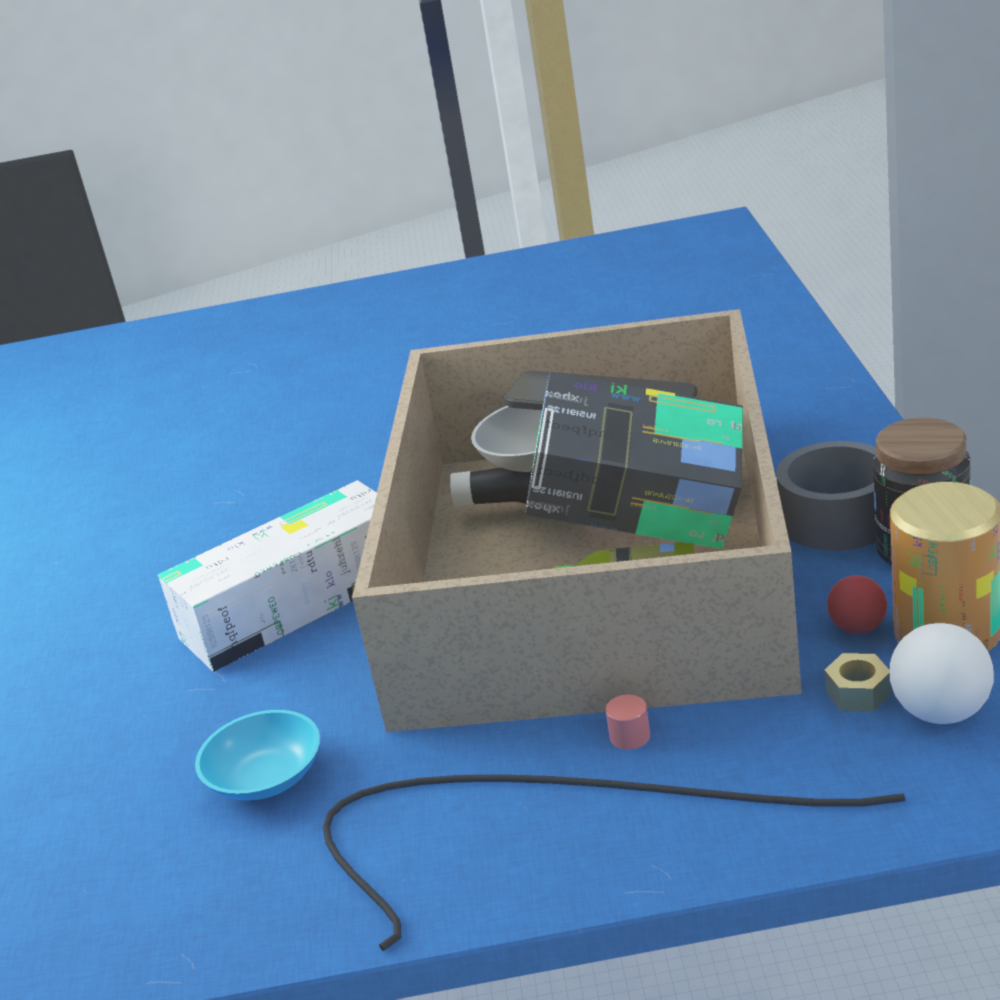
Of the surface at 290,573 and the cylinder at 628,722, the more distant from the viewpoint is the surface at 290,573.
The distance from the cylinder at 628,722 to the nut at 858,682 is 16.0 centimetres.
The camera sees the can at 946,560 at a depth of 102.0 centimetres.
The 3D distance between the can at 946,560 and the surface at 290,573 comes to 50.8 centimetres.
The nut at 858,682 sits 103.4 centimetres from the camera.
